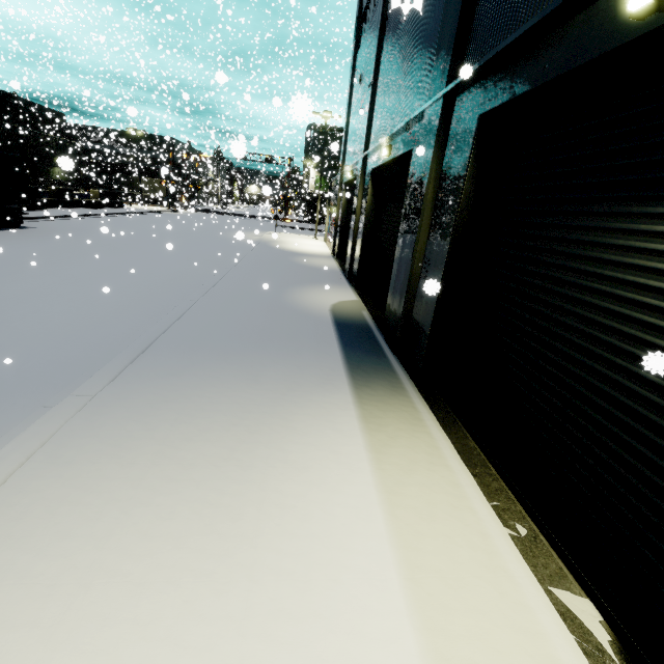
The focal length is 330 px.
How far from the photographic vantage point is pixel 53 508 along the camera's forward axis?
120 inches

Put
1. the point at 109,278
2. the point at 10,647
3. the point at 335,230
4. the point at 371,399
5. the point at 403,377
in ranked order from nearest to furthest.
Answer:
1. the point at 10,647
2. the point at 371,399
3. the point at 403,377
4. the point at 109,278
5. the point at 335,230

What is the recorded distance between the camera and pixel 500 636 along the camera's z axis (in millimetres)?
2494

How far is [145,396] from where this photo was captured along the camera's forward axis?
4824mm

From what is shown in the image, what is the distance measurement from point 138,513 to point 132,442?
110 cm

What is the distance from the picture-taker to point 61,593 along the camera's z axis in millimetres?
2443

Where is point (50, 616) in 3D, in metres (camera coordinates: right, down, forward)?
(-1.96, 1.98, 2.31)

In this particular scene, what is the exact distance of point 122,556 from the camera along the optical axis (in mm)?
2738

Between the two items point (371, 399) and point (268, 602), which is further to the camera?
point (371, 399)

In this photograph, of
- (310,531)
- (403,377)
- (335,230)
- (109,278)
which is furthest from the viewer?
(335,230)

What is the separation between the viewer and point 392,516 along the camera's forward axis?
339cm

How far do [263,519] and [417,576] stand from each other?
1.47 metres

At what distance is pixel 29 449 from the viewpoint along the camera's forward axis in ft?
11.9

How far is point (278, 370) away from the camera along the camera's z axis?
19.8 ft

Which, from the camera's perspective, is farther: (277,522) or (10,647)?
(277,522)

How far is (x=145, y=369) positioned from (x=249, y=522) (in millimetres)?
3550

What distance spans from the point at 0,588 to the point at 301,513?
230cm

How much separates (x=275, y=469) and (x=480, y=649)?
2.34m

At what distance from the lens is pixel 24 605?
7.73 feet

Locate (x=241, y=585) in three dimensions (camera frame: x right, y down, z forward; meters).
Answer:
(-0.72, 2.01, 2.63)

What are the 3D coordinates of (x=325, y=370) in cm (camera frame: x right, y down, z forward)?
(-13, 73, 623)

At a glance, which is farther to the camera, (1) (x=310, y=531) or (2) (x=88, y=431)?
(2) (x=88, y=431)

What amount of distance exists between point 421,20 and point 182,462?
33.9 ft
